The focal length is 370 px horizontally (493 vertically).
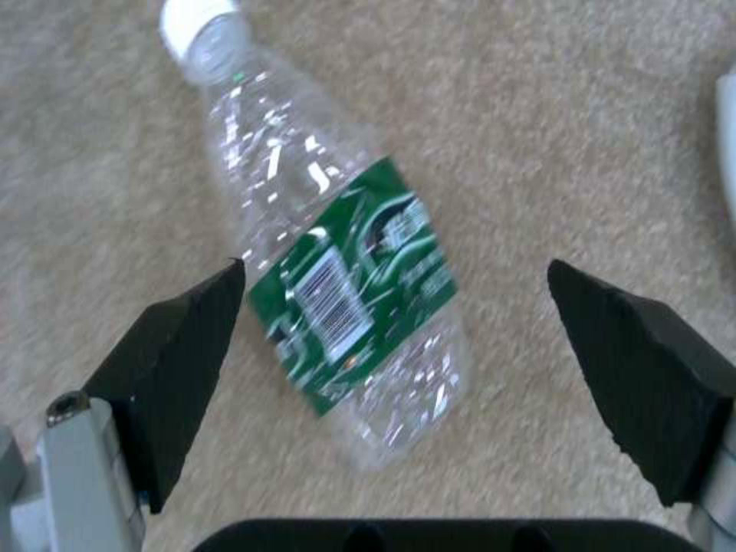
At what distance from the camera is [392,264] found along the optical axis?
158 millimetres

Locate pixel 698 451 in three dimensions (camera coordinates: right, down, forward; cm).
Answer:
(6.4, 2.6, 7.2)

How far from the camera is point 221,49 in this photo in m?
0.167

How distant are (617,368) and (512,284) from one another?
0.116 meters

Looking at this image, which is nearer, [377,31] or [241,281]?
[241,281]

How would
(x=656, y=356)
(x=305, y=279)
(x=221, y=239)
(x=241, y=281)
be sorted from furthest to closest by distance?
(x=221, y=239), (x=305, y=279), (x=241, y=281), (x=656, y=356)

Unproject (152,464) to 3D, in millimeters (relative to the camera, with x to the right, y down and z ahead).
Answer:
(-43, 29, 74)

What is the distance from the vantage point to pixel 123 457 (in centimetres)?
7.0

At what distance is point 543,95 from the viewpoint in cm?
21.2

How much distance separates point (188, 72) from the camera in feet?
0.549

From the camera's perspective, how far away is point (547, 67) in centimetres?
21.2

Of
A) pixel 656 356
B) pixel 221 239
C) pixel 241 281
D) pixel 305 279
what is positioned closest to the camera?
pixel 656 356

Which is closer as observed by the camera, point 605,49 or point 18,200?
point 18,200

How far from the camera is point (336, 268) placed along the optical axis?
0.156 metres

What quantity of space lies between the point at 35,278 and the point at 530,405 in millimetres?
261

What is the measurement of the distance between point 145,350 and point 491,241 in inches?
6.81

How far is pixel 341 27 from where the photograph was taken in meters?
0.199

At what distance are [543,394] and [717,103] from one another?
0.170 meters

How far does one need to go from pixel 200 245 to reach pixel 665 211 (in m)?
0.263

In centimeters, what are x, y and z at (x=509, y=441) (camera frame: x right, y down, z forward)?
(7.9, 7.0, 20.8)

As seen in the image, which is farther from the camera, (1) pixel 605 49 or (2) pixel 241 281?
(1) pixel 605 49

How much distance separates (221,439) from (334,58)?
0.528 ft

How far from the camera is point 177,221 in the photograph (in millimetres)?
188
